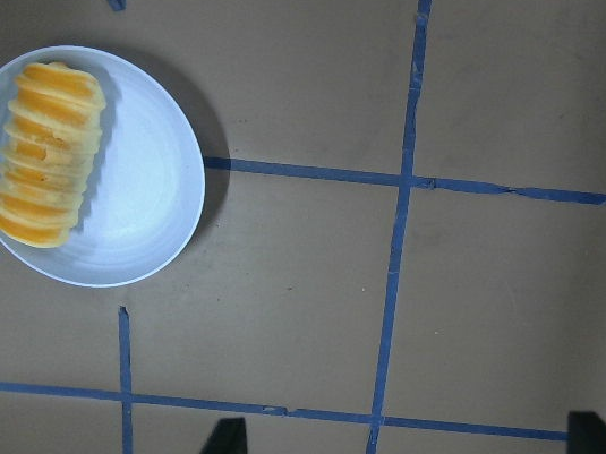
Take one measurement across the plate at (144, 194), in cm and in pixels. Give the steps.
Actual span ≈ 19.9 cm
Edges: (102, 51), (102, 287)
Span in the image = 287 - 51 = 236 px
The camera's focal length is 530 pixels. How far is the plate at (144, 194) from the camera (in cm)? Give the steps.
Distance = focal length * actual span / span in the image = 530 * 19.9 / 236 = 44.7 cm
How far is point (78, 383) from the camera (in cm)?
51.6
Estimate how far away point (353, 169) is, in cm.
45.8
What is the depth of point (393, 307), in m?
0.492
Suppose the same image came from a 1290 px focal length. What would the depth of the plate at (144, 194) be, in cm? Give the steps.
Distance = focal length * actual span / span in the image = 1290 * 19.9 / 236 = 108.8 cm
